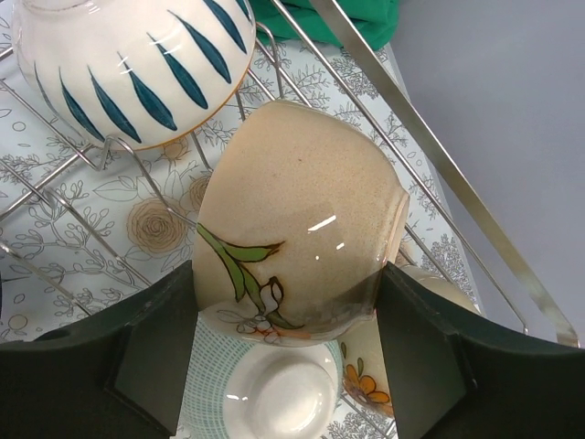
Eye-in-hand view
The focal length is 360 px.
Which of the teal-patterned bowl at (x=249, y=390) and the speckled tan bowl at (x=303, y=212) is at the front, depth-wise? The speckled tan bowl is the nearer one.
Edge to edge, how wide is the speckled tan bowl at (x=303, y=212)? I need it in cm. Something like 7.3 centimeters.
